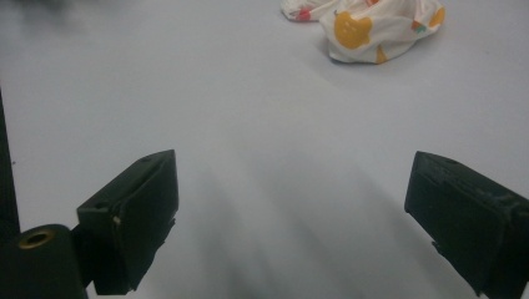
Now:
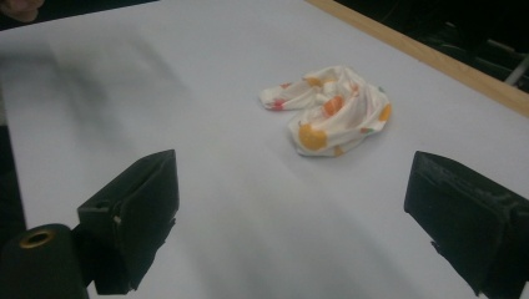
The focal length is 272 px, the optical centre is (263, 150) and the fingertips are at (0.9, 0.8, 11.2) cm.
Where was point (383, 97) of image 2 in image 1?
[434, 1]
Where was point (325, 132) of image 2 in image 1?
[369, 18]
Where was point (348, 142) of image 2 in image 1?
[395, 44]
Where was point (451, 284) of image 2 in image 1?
out of view
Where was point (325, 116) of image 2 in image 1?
[367, 3]
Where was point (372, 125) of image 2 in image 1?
[424, 25]
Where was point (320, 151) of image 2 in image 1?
[362, 50]
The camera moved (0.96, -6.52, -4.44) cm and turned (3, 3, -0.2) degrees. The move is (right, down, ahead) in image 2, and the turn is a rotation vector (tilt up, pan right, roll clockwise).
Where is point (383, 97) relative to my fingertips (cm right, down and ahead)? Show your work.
Match in image 1: (434, 1)
Lens distortion: small
Without the rotation = (434, 1) rotated by (-3, -3, 0.2) degrees = (411, 24)
Shift in y = 24 - 97 = -73 px
Pixels from centre = 24 - 150 = -126 px
Depth = (focal length * move down - pixels from centre * move ahead) / shift = (272 * (-6.52) - (-126) * (-4.44)) / (-73) = (-1773.44 - 559.44) / (-73) = -2332.88 / (-73) = 32.0 cm
Right of the camera = (x - centre x) * depth / focal length = (383 - 263) * 32.0 / 272 = 14.1 cm
Down from the camera = (y - centre y) * depth / focal length = (97 - 150) * 32.0 / 272 = -6.2 cm
From the fingertips = (right, down, depth) - fingertips = (14.1, -6.2, 32.0) - (0.9, 0.8, 11.2) = (13.2, -7.0, 20.8) cm
Between the fingers? no
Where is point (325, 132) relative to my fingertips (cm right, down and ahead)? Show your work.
Match in image 1: (369, 18)
Lens distortion: small
Without the rotation = (369, 18) rotated by (-3, -3, 0.2) degrees = (351, 38)
Shift in y = 38 - 132 = -94 px
Pixels from centre = 38 - 150 = -112 px
Depth = (focal length * move down - pixels from centre * move ahead) / shift = (272 * (-6.52) - (-112) * (-4.44)) / (-94) = (-1773.44 - 497.28) / (-94) = -2270.72 / (-94) = 24.2 cm
Right of the camera = (x - centre x) * depth / focal length = (325 - 263) * 24.2 / 272 = 5.5 cm
Down from the camera = (y - centre y) * depth / focal length = (132 - 150) * 24.2 / 272 = -1.6 cm
From the fingertips = (right, down, depth) - fingertips = (5.5, -1.6, 24.2) - (0.9, 0.8, 11.2) = (4.6, -2.4, 13.0) cm
Between the fingers? no
